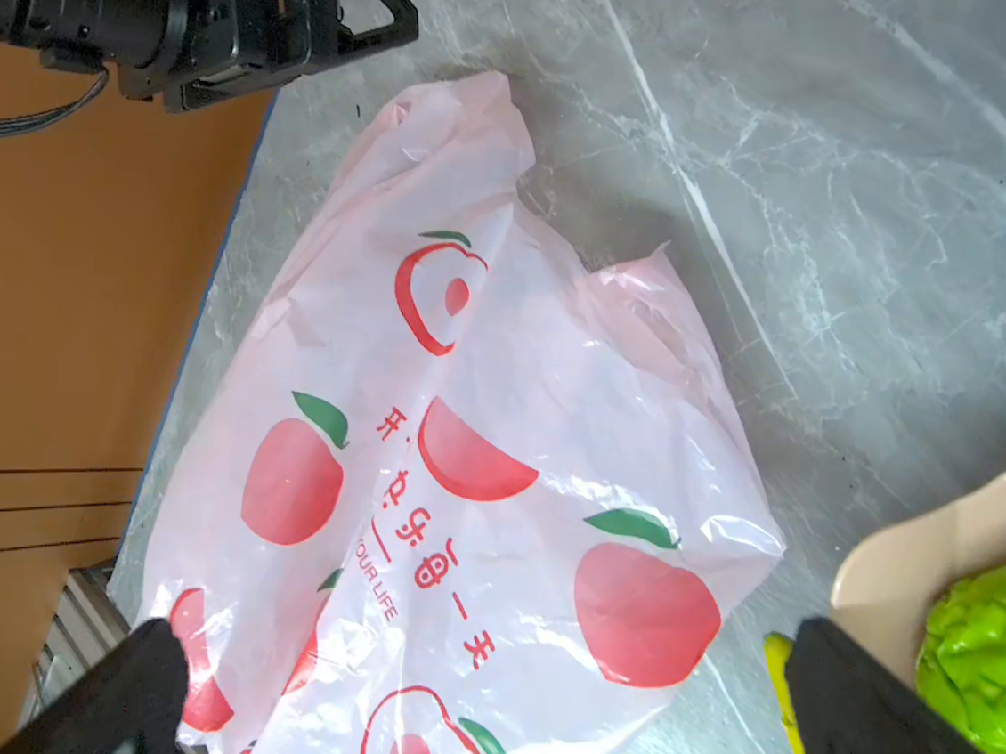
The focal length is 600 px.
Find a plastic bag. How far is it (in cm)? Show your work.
Pixel: (463, 514)
Edge pixels: (250, 328), (636, 730)
Apparent span = sqrt((636 - 250)**2 + (730 - 328)**2) = 557 px
True span ~ 24.1 cm
Distance from the camera = focal length * true span / apparent span = 600 * 24.1 / 557 = 26.0 cm
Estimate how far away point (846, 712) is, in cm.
8.0
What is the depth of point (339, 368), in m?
0.282
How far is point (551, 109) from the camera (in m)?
0.402
